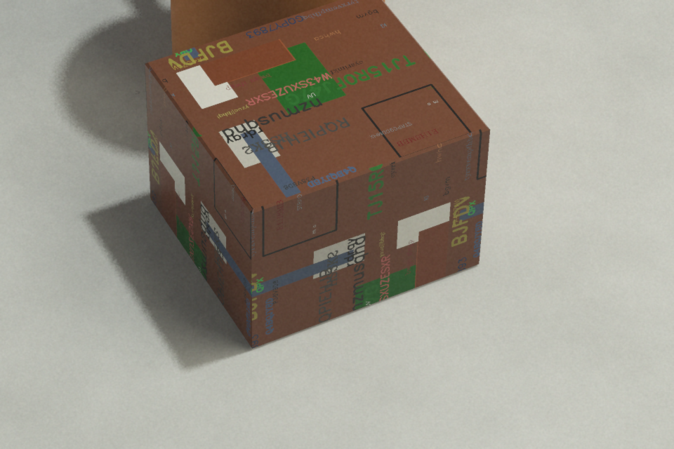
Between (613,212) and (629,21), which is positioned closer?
(613,212)

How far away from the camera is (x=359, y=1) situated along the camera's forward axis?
33.08 inches

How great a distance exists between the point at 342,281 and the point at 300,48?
7.5cm

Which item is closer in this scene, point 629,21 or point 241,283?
point 241,283

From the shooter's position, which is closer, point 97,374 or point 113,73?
point 97,374

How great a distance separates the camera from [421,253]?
0.823 m

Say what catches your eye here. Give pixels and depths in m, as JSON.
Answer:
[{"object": "box", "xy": [315, 165], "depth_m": 0.785}]

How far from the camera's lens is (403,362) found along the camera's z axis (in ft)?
2.662

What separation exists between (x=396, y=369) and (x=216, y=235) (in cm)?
7.0

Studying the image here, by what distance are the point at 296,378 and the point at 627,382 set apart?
10.3cm

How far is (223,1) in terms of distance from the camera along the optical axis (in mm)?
847

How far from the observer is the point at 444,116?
802 millimetres

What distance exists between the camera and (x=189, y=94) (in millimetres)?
807

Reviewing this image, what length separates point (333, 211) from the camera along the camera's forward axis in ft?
2.587

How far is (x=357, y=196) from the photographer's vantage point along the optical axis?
0.789m

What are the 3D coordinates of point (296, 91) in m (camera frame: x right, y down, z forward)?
(-0.013, -0.041, 0.809)

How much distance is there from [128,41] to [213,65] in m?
0.107

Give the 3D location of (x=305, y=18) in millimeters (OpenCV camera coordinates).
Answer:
(-10, -66, 834)
